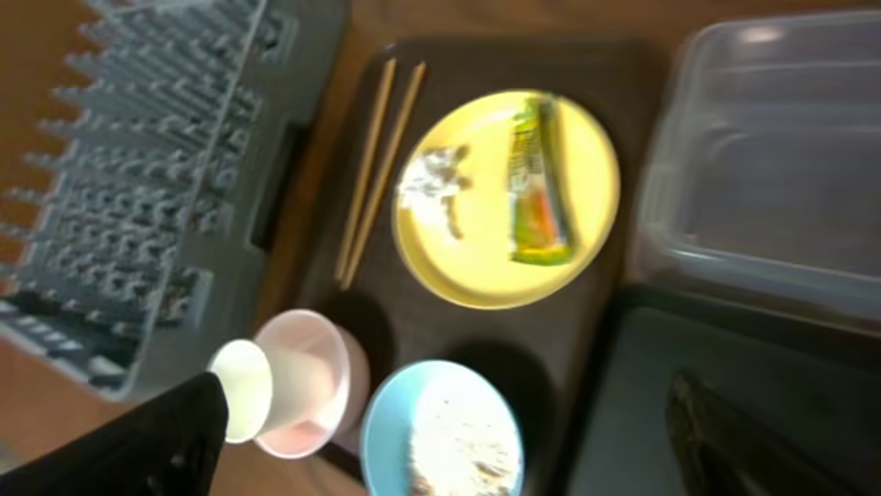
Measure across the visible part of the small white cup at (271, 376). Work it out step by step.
Physical size ≈ 6.4 cm
Opposite edges: (263, 344), (284, 426)
Size in pixels = √((284 − 263)² + (426 − 344)²) = 85 px
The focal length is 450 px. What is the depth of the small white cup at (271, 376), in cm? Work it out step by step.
Distance from the camera = focal length × physical size ÷ size in pixels = 450 × 6.4 ÷ 85 = 33.9 cm
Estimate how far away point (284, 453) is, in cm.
36.1
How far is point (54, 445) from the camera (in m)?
0.59
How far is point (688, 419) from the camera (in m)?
0.08
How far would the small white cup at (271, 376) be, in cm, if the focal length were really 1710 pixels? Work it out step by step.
Distance from the camera = focal length × physical size ÷ size in pixels = 1710 × 6.4 ÷ 85 = 128.8 cm
